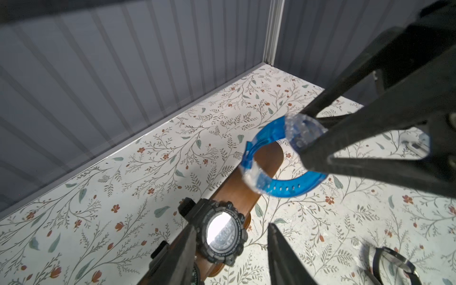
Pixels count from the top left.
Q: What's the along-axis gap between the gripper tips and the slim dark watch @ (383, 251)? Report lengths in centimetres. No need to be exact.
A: 9 centimetres
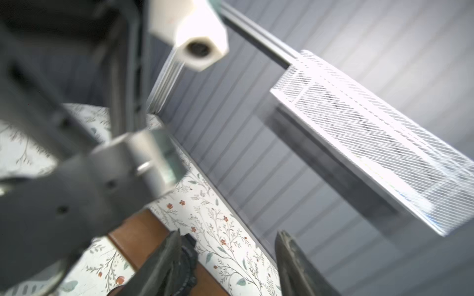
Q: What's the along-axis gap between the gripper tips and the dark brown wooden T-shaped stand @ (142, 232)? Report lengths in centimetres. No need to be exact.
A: 6 centimetres
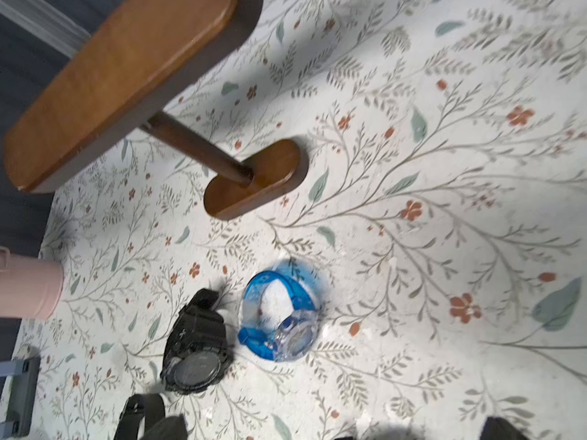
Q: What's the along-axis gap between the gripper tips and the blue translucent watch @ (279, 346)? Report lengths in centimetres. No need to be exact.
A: 11 centimetres
